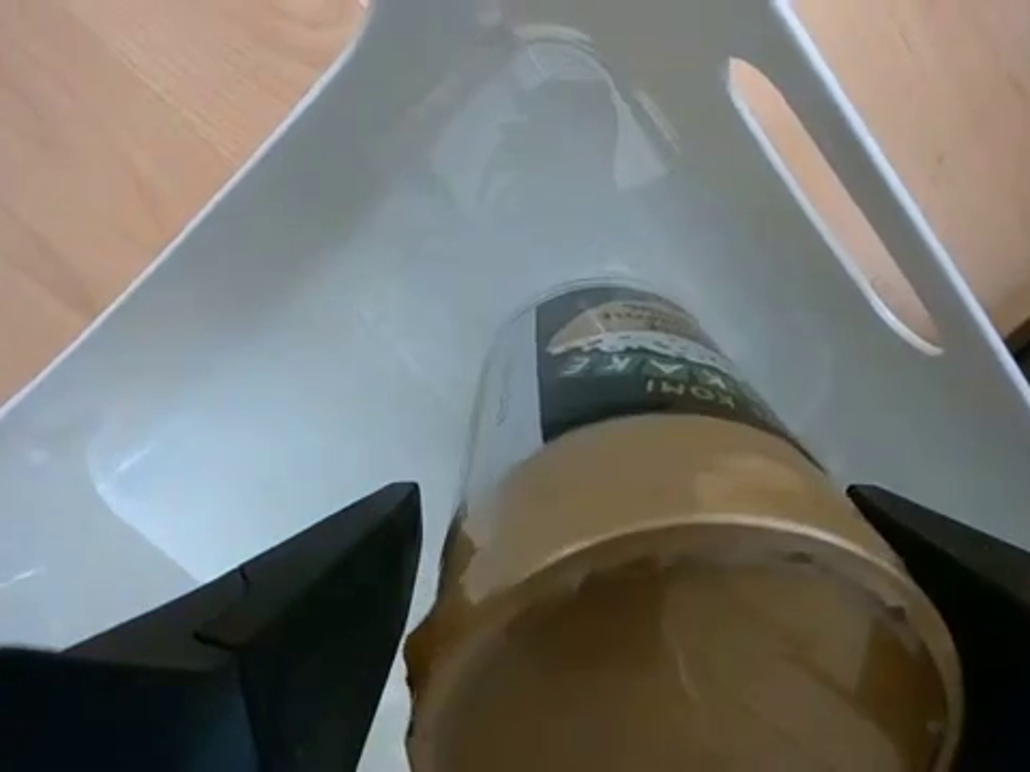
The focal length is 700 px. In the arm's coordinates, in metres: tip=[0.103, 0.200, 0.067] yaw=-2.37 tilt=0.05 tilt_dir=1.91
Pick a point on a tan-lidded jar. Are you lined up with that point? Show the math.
Tan-lidded jar: pixel (683, 622)
Spot straight below the gripper: (634, 505)
Offset right in the image: about 0.002 m
Offset up in the image: about 0.009 m, ignoring height (the point only appears below the landing spot because of the viewpoint)
Image right, in the arm's axes = (cos(yaw), sin(yaw)) = (cos(-2.37), sin(-2.37)) = (-0.717, -0.697)
Image up, in the arm's axes = (-sin(yaw), cos(yaw)) = (0.697, -0.717)
Move = offset right * image right + offset up * image up = 0.002 * (-0.717, -0.697) + 0.009 * (0.697, -0.717) = (0.005, -0.008) m
Goal = tip + move = (0.103, 0.200) + (0.005, -0.008) = (0.108, 0.192) m
Length of the move = sqrt(0.005^2 + (-0.008)^2) = 0.009 m
Lined up (within 0.02 m)? 0.009 < 0.02, so yes
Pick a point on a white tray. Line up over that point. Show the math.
White tray: pixel (522, 151)
Spot straight below the gripper: (634, 505)
Offset right in the image: about -0.023 m
Offset up in the image: about 0.047 m
Image right, in the arm's axes = (cos(yaw), sin(yaw)) = (cos(-2.37), sin(-2.37)) = (-0.717, -0.697)
Image up, in the arm's axes = (-sin(yaw), cos(yaw)) = (0.697, -0.717)
Move = offset right * image right + offset up * image up = -0.023 * (-0.717, -0.697) + 0.047 * (0.697, -0.717) = (0.049, -0.018) m
Goal = tip + move = (0.103, 0.200) + (0.049, -0.018) = (0.152, 0.182) m
Length of the move = sqrt(0.049^2 + (-0.018)^2) = 0.052 m
Lined up before moving (within 0.02 m)? 0.052 >= 0.02, so no
